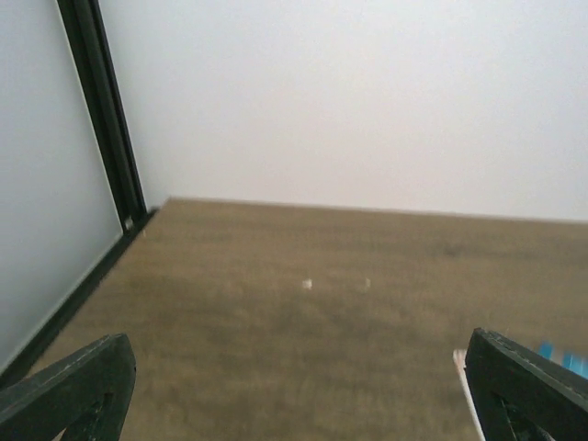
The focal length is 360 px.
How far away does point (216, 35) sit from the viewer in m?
0.399

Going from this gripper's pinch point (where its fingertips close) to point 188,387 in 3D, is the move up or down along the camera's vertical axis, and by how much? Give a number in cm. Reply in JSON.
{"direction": "down", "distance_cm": 8.9}

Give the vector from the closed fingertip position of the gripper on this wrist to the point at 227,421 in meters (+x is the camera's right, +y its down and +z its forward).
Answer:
(-0.050, 0.103, 0.154)

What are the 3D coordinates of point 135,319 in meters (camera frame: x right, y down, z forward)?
(-0.148, 0.087, 0.327)

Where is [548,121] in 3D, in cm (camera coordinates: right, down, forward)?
(29.8, -12.1, 42.1)

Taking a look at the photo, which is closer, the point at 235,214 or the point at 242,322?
the point at 242,322

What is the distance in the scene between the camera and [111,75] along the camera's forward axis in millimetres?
421

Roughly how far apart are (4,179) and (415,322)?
0.397 m

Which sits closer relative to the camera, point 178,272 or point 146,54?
point 178,272

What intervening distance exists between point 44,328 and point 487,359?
424 millimetres

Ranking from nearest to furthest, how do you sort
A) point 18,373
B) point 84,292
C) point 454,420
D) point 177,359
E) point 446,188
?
point 454,420 → point 177,359 → point 18,373 → point 84,292 → point 446,188

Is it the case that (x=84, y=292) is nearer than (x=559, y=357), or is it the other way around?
(x=559, y=357)

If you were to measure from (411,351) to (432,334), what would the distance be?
3.0 cm

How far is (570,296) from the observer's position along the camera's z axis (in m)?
0.363

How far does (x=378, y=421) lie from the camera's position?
9.89 inches

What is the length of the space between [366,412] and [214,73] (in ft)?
1.259

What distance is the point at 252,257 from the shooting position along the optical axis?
0.407 metres

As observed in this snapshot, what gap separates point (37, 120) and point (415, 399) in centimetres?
42.7

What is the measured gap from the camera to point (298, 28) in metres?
0.388

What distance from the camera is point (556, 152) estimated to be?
44.1 cm

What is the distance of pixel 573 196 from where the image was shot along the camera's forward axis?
1.545ft

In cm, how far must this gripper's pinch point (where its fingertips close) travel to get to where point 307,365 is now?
21.0

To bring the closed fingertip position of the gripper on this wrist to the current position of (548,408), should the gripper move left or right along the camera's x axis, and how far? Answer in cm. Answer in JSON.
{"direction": "right", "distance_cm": 4.5}

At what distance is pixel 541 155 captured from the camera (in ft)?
1.459

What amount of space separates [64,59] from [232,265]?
286 mm

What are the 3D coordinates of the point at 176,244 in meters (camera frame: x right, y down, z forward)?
(-0.143, 0.025, 0.426)

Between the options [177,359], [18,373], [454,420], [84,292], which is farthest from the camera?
[84,292]
